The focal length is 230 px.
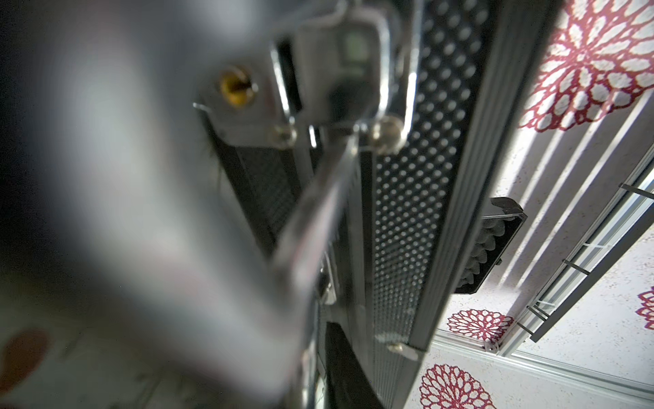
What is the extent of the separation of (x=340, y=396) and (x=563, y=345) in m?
0.995

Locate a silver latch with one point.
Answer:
(339, 70)

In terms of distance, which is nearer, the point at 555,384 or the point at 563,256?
the point at 563,256

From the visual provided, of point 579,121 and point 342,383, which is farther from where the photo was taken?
point 579,121

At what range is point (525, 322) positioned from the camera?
60.3cm

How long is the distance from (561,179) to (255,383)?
58.6 cm

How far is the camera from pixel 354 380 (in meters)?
0.062

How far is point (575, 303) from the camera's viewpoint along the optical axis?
0.418 m

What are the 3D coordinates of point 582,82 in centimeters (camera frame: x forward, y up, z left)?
(32.5, 16.0, -38.6)

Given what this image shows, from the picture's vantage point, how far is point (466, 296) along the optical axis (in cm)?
67.6

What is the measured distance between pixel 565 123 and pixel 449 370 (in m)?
0.755

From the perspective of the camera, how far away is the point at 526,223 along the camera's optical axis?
0.483 meters

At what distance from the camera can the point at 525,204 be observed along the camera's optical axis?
1.511 ft

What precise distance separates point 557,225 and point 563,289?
0.137 meters

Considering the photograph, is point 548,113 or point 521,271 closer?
point 548,113

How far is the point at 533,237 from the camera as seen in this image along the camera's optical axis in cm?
49.6

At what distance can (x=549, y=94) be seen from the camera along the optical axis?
346mm

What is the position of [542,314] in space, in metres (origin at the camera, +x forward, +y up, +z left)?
(0.516, -0.235, -0.523)
